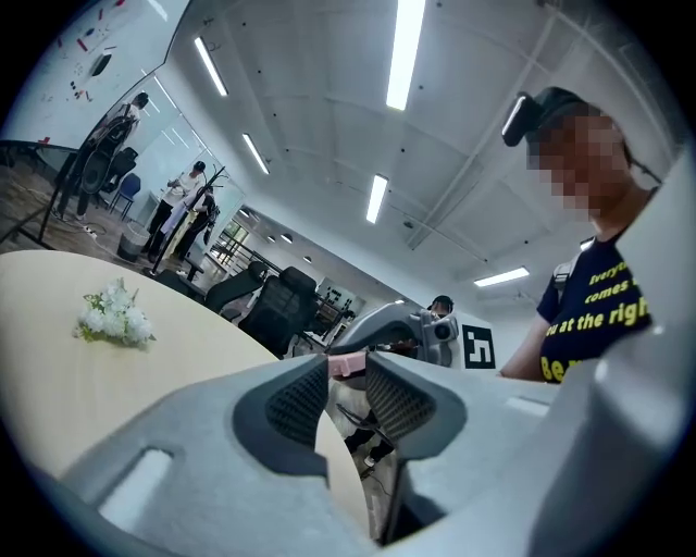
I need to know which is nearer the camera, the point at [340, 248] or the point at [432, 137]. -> The point at [432, 137].
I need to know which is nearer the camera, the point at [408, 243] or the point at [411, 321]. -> The point at [411, 321].
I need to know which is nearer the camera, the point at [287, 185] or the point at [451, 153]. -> The point at [451, 153].
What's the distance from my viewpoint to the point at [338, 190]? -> 4.30 m.
